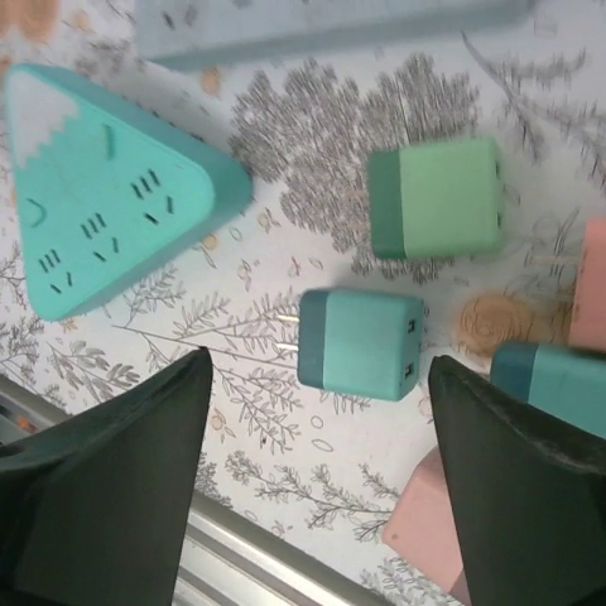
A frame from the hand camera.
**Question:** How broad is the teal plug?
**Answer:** 0.049 m

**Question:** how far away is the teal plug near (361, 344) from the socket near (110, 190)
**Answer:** 0.145 m

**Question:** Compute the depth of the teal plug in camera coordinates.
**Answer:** 0.192 m

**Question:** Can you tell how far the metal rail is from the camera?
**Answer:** 0.263 m

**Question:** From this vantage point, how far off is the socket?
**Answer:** 0.238 m

